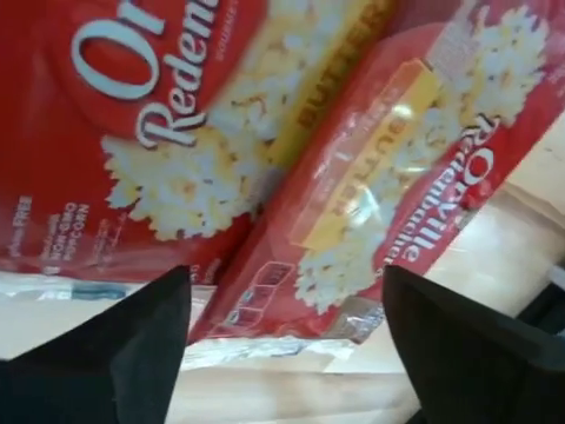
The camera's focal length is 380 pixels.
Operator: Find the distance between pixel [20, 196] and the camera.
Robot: Depth: 3.4 in.
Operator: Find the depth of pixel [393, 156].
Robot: 4.8 in or so.
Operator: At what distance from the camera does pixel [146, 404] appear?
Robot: It's 2.8 in away.
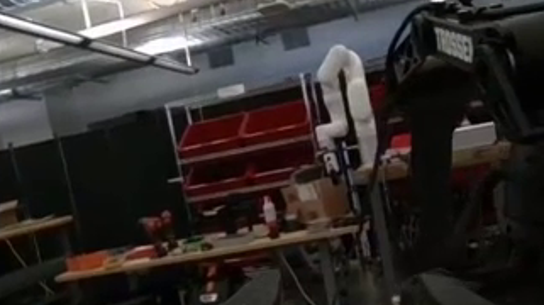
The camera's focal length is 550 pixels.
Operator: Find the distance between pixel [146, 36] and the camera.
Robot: Depth: 211.5 in.
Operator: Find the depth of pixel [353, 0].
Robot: 207.0 in or so.
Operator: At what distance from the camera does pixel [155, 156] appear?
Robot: It's 182.9 in away.
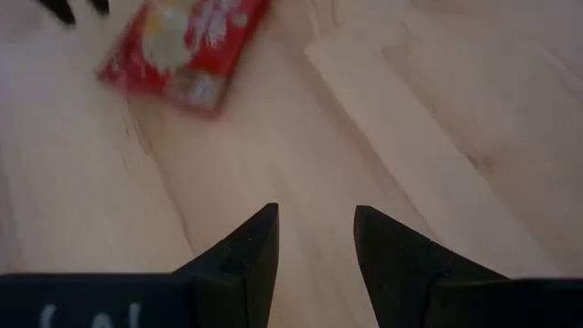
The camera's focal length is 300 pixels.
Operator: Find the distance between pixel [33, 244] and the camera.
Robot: Depth: 8.1 in.
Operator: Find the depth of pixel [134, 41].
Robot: 9.7 in or so.
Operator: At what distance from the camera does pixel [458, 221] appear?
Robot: It's 7.0 in away.
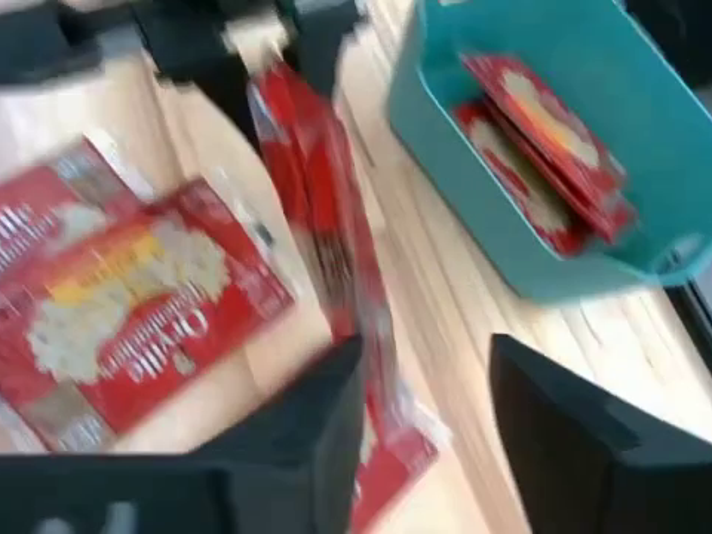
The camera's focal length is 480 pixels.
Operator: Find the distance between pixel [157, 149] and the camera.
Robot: Depth: 13.9 in.
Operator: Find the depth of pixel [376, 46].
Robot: 17.6 in or so.
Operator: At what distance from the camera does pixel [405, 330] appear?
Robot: It's 14.1 in away.
